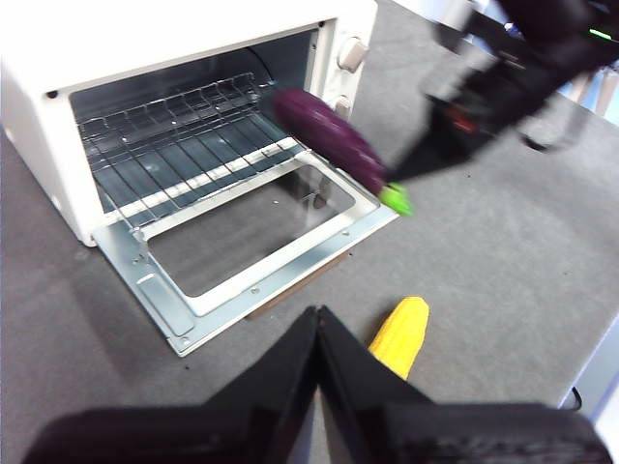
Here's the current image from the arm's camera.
pointing line of jaws within 40 millimeters of the eggplant
Answer: yes
Approach-axis distance from fingertips to the eggplant, please. In millimeters, please.
Answer: approximately 265 millimeters
